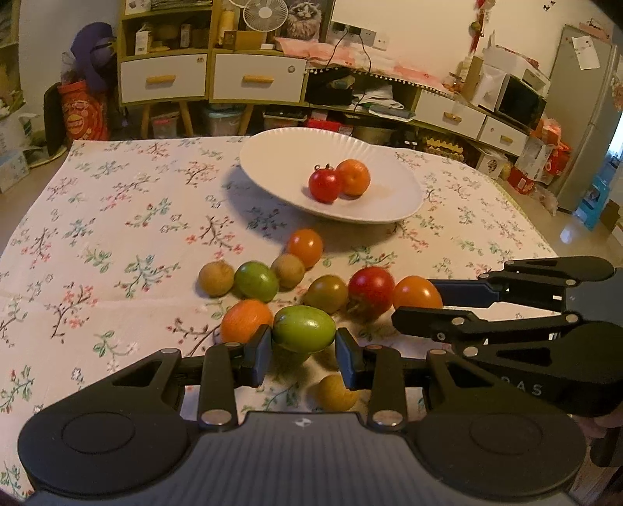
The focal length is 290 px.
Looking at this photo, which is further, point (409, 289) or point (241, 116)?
point (241, 116)

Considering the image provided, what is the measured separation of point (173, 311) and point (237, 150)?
0.870 feet

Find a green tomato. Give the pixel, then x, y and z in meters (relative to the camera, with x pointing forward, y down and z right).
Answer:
(304, 327), at (0.143, 0.030, 0.001)

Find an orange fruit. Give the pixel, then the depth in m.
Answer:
(353, 177), 0.309 m

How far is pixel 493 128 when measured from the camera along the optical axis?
1.240 metres

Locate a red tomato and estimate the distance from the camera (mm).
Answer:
(325, 185), 295 mm

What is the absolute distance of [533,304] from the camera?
0.447 ft

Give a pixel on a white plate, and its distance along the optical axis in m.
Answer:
[273, 164], 0.319 m

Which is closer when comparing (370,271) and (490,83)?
(370,271)

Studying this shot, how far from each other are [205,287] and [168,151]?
265 millimetres

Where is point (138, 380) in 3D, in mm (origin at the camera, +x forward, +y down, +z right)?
(77, 36, -53)

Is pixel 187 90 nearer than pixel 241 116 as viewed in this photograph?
Yes

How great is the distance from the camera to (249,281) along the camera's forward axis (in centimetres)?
20.9

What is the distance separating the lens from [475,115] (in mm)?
1180

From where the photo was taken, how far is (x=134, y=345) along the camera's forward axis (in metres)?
0.172

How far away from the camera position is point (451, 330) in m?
0.130

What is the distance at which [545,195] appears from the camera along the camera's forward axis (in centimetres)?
145.0

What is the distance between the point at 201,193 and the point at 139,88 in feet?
3.236

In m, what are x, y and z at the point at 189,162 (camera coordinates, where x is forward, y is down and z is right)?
(0.334, -0.133, -0.144)

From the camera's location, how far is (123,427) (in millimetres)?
49

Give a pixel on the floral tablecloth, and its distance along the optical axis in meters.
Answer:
[117,218], 0.249 meters

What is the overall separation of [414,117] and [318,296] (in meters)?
1.315
